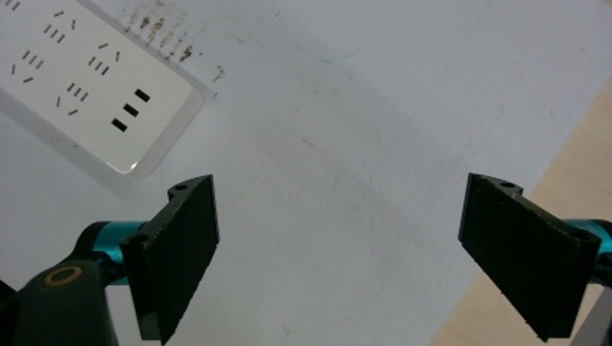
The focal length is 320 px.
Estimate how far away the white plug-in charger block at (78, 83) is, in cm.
24.4
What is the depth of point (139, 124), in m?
0.237
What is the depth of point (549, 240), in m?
0.069
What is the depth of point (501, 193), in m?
0.085
